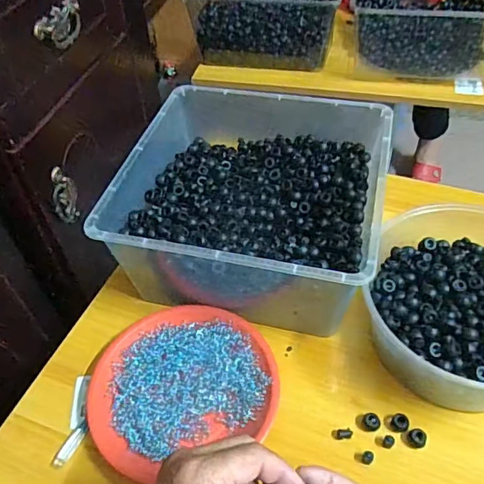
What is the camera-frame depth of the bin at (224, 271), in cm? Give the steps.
Edge pixels: (87, 215), (382, 213)
True span across the line of sight ≈ 37.2 cm
Span in the image = √((382 - 87)² + (215 - 213)²) = 295 px
Focal length ≈ 480 px
Distance from the camera = focal length · true span / span in the image = 480 · 37.2 / 295 = 60.5 cm
